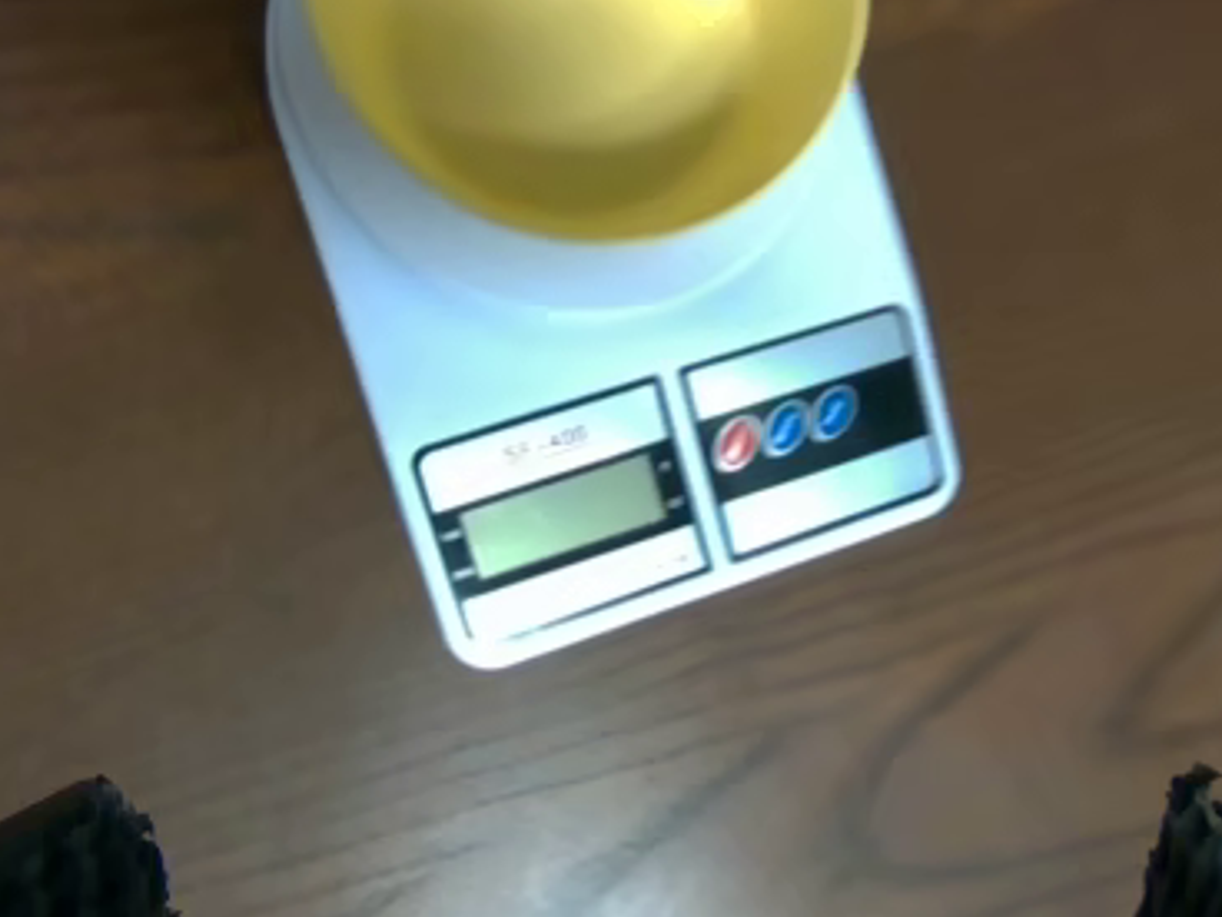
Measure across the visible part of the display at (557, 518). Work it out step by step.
Real size ≈ 5.1 cm
Opposite edges: (472, 547), (655, 486)
Apparent size = √((655 − 472)² + (547 − 486)²) = 193 px
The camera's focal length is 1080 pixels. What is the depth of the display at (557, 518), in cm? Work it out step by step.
Depth = focal length × real size ÷ apparent size = 1080 × 5.1 ÷ 193 = 28.5 cm
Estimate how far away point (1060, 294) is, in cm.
33.8
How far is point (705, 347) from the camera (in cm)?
29.0
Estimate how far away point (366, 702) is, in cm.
29.1
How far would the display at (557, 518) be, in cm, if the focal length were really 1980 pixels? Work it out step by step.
Depth = focal length × real size ÷ apparent size = 1980 × 5.1 ÷ 193 = 52.3 cm
